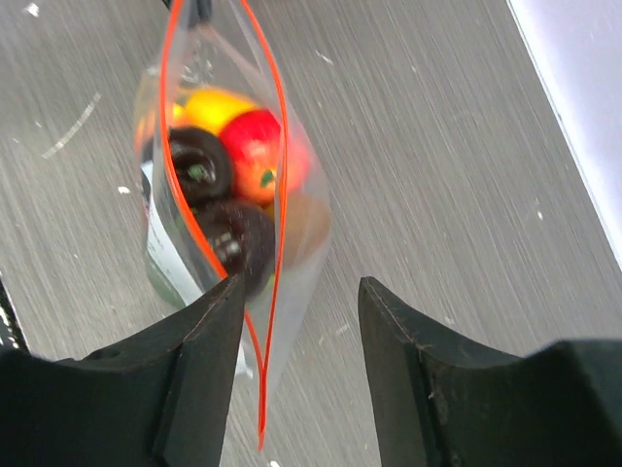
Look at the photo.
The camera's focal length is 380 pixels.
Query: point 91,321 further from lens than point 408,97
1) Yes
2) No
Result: 2) No
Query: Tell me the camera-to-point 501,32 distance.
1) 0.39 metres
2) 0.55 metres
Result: 2) 0.55 metres
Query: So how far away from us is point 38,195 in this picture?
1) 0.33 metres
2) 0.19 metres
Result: 1) 0.33 metres
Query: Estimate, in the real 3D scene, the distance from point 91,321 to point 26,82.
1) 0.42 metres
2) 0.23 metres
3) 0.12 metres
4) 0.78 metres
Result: 2) 0.23 metres
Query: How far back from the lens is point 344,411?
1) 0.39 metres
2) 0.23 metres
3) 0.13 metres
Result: 1) 0.39 metres
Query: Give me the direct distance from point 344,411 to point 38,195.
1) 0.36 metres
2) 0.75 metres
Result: 1) 0.36 metres
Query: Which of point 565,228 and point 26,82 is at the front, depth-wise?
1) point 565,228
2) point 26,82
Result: 2) point 26,82
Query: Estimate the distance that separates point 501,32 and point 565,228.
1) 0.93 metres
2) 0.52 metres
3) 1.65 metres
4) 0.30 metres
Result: 4) 0.30 metres
